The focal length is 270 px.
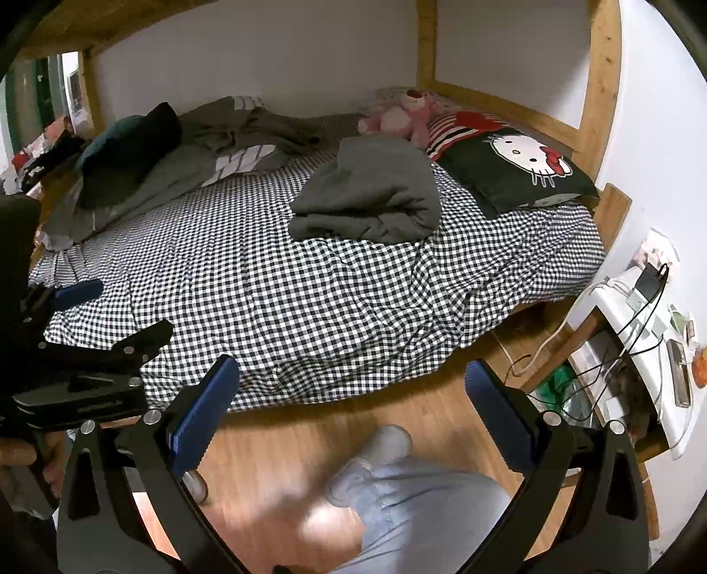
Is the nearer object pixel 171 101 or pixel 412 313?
pixel 412 313

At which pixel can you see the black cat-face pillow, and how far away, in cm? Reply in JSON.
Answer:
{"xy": [517, 168], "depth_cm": 56.9}

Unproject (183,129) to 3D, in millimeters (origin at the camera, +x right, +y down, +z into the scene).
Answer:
(-733, -656, 832)

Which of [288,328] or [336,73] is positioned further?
[336,73]

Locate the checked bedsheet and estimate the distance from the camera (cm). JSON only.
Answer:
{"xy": [282, 282], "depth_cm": 45.8}

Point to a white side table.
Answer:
(617, 304)

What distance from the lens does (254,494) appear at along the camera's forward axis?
0.552 m

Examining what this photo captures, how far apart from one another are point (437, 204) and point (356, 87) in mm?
1322

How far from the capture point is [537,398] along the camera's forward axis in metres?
0.624

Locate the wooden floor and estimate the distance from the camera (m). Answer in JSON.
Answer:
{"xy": [274, 433], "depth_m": 0.694}

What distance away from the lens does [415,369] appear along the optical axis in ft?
1.651

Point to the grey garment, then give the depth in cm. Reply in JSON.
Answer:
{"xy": [375, 194], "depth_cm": 44.9}

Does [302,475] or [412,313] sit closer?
[412,313]

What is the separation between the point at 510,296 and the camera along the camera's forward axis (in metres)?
0.488

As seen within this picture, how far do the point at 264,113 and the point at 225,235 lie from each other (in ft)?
1.990

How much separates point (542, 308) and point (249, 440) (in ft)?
3.877

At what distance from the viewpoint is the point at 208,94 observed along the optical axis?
1040 millimetres

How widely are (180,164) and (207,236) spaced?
387 millimetres

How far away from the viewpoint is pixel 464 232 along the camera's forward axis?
0.522 meters

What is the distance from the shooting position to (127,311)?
1.323 ft

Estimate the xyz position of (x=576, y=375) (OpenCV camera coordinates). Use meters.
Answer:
(0.545, 0.227, 0.474)

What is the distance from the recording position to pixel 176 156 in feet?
2.331

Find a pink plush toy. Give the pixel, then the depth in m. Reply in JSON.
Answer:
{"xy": [404, 117], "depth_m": 0.865}
